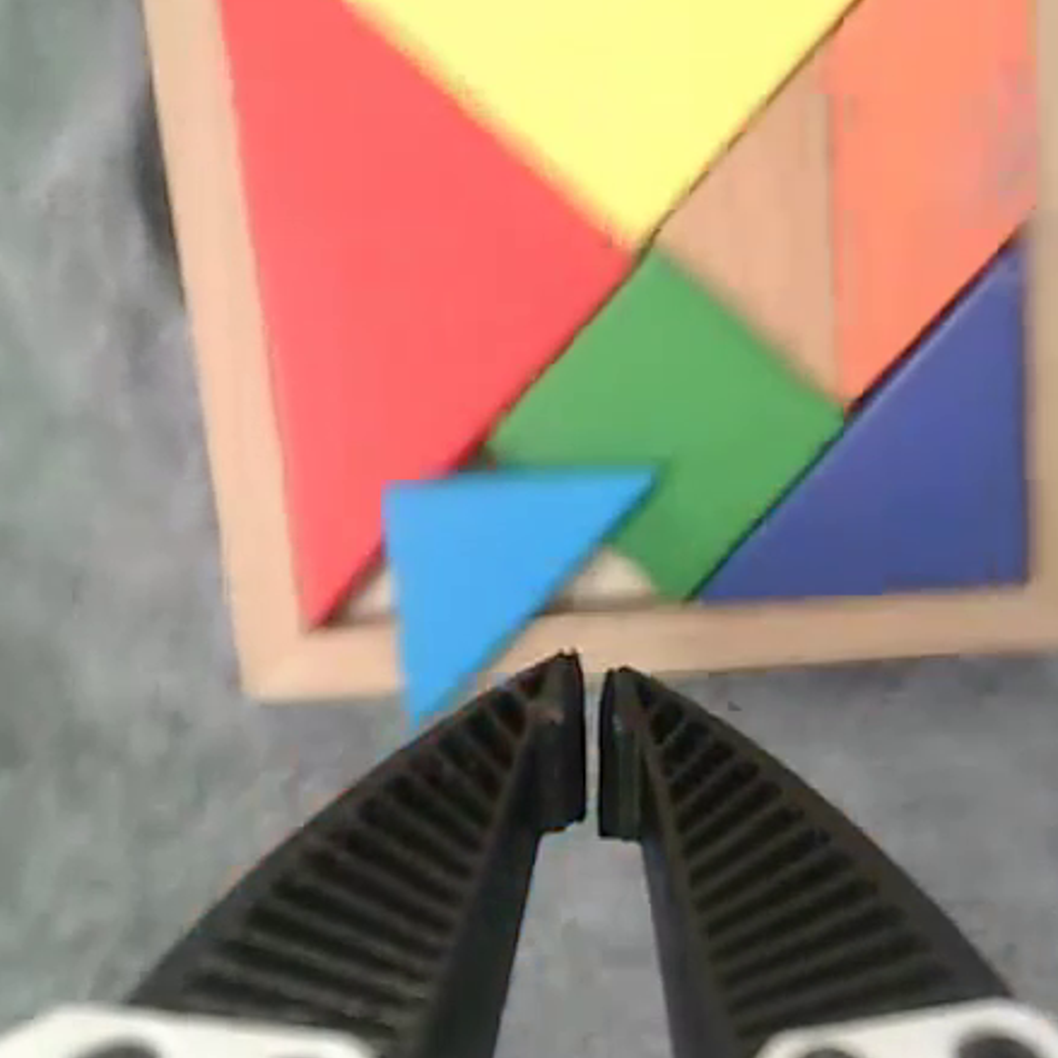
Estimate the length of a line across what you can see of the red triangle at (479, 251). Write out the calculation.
Physical size ~ 4.8 cm
Opposite edges: (259, 282), (608, 234)
Apparent size = sqrt((608 - 259)**2 + (282 - 234)**2) = 352 px
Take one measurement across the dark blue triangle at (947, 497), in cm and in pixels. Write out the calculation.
Physical size ~ 3.4 cm
Opposite edges: (854, 416), (1025, 565)
Apparent size = sqrt((1025 - 854)**2 + (565 - 416)**2) = 227 px
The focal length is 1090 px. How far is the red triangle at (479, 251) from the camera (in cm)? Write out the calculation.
Distance = focal length * physical size / apparent size = 1090 * 4.8 / 352 = 14.9 cm
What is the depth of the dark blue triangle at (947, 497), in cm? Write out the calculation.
Distance = focal length * physical size / apparent size = 1090 * 3.4 / 227 = 16.3 cm
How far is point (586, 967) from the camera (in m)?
0.176
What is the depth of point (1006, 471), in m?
0.161
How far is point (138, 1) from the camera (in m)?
0.153
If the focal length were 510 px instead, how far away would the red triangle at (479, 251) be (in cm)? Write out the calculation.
Distance = focal length * physical size / apparent size = 510 * 4.8 / 352 = 7.0 cm
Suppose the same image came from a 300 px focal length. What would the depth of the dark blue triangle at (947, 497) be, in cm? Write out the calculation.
Distance = focal length * physical size / apparent size = 300 * 3.4 / 227 = 4.5 cm
